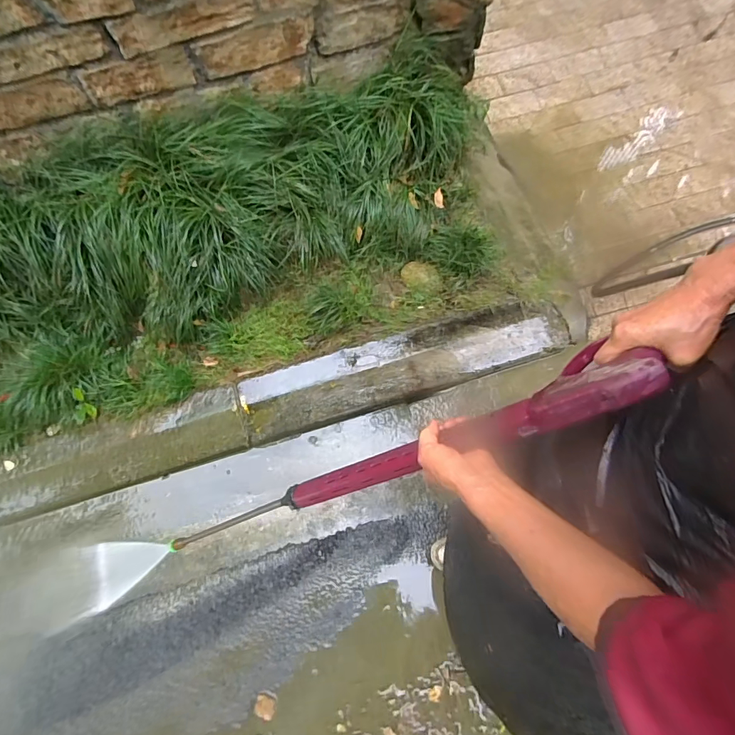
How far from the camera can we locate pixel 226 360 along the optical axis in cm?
121.3

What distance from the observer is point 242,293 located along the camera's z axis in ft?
4.12

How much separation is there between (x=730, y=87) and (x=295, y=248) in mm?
1690

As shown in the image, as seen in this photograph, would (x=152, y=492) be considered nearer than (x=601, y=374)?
No

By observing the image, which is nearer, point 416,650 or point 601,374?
point 601,374

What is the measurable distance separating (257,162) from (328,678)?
4.460 ft

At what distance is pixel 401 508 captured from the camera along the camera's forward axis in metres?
1.19

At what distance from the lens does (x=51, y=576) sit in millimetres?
1202

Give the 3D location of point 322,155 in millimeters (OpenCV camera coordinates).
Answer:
(-124, -583, 1162)

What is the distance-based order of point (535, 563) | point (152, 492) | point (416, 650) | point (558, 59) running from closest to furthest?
point (535, 563), point (416, 650), point (152, 492), point (558, 59)

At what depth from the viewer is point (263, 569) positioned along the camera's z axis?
1.15 meters

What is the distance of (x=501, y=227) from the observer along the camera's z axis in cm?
130.8

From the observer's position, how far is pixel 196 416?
1.20 meters

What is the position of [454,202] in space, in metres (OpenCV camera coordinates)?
(0.263, -0.500, 1.282)

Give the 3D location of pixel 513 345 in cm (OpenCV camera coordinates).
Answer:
(42.3, -6.5, 122.7)

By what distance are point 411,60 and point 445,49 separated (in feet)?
0.42

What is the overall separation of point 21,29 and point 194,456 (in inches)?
42.14

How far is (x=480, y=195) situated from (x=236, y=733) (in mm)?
1622

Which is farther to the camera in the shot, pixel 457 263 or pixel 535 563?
pixel 457 263

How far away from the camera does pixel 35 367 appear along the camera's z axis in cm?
114.6

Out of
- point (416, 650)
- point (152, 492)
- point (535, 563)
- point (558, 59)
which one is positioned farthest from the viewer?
point (558, 59)

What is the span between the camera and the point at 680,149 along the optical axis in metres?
1.44

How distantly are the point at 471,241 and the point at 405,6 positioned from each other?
2.031ft
